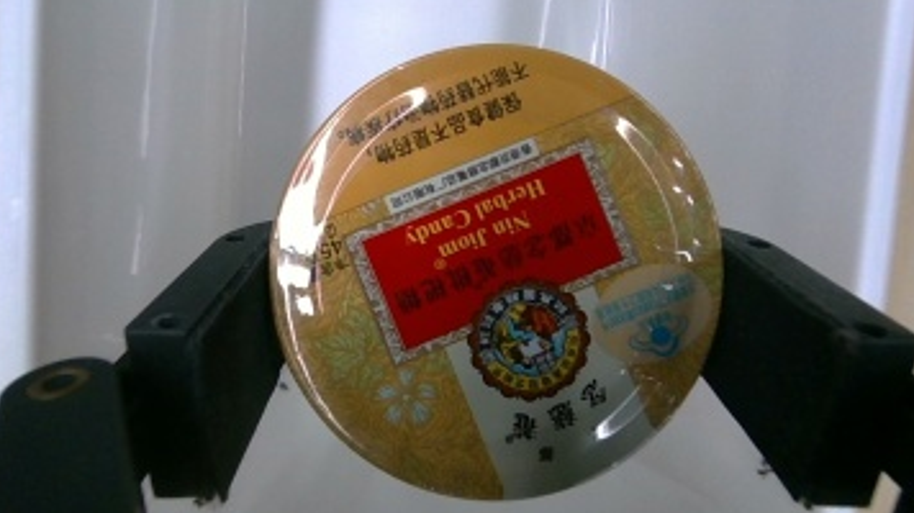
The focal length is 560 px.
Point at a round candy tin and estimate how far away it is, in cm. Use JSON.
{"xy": [496, 257], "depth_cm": 8.1}
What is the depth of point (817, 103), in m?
0.263
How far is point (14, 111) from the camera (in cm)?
21.6
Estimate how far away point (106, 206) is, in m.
0.223
